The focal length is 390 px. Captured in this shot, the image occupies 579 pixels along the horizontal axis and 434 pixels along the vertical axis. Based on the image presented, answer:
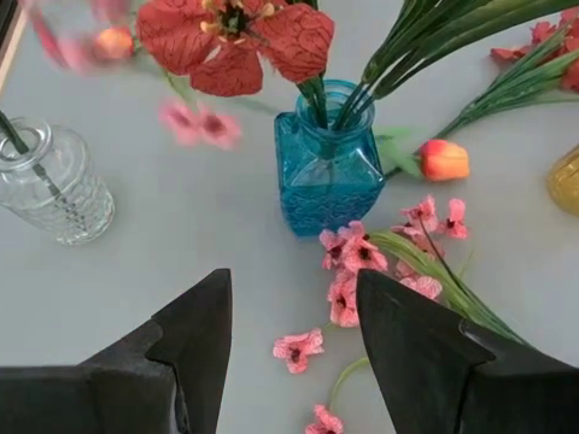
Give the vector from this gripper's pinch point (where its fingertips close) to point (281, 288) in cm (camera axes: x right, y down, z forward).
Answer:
(-0.8, 3.7, 19.9)

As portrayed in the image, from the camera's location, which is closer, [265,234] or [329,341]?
[329,341]

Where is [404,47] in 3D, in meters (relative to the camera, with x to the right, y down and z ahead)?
(0.042, -0.062, 0.146)

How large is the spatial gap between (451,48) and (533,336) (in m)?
0.250

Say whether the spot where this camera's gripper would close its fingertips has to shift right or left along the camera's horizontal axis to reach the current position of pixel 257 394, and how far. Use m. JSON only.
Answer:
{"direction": "left", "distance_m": 0.024}

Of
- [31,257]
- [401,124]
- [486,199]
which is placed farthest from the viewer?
[401,124]

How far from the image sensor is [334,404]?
0.271 metres

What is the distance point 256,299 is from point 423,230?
0.140m

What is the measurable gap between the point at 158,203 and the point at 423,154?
234 millimetres

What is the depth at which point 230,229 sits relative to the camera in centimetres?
33.1

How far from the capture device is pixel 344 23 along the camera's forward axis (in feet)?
1.524

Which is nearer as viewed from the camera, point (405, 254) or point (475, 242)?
point (405, 254)

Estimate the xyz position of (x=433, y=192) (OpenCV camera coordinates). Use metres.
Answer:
(0.127, -0.022, 0.359)

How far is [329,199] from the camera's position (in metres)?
0.260

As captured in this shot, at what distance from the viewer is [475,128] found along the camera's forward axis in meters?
0.396

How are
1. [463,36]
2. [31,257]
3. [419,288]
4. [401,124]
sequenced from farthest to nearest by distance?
[401,124], [31,257], [419,288], [463,36]

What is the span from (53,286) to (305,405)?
0.712 feet

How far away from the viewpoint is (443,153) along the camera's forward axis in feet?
1.116

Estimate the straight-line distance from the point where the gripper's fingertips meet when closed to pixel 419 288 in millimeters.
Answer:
182

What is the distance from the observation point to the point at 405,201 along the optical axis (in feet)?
1.156

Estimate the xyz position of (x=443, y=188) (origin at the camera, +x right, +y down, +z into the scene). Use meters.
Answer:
(0.137, -0.025, 0.361)

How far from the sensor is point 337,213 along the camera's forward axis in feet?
0.928

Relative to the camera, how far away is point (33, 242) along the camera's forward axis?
0.316 meters

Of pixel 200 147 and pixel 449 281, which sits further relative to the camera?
pixel 200 147

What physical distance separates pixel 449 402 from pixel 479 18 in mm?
125

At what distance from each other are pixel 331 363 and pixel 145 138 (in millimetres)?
267

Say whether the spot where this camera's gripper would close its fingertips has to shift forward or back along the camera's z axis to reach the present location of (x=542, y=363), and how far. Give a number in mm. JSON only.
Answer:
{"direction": "back", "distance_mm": 48}
